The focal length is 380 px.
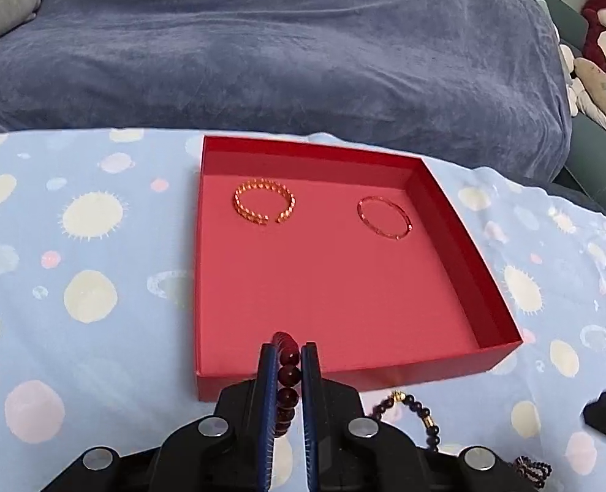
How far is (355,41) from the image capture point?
97.3 cm

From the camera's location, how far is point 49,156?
355 mm

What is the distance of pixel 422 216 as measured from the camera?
0.402m

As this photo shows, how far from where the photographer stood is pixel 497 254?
39.4 cm

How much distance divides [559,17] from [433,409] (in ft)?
7.002

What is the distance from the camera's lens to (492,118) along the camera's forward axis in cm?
95.6

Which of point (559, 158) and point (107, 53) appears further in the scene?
point (559, 158)

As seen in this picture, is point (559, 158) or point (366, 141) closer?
point (366, 141)

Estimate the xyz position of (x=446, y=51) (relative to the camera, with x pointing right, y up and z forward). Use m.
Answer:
(0.478, 0.643, 1.067)

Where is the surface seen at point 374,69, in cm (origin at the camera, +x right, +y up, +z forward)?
(18.4, 44.6, 86.9)

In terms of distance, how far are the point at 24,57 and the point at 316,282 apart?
0.881 meters

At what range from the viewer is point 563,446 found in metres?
0.243

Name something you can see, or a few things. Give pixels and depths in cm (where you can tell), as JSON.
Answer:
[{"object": "blue-covered sofa", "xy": [225, 11], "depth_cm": 93.6}, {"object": "red box", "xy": [410, 375], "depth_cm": 24.2}, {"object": "dark red bead bracelet", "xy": [287, 377]}, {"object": "gold bangle", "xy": [264, 202]}, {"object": "thin red bangle", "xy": [385, 217]}]

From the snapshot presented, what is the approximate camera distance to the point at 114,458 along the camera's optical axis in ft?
0.191

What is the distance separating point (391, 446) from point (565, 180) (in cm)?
137.7

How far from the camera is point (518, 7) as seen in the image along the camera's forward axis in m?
1.083

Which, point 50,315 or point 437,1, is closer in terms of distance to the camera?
point 50,315

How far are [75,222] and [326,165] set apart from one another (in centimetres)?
26.0
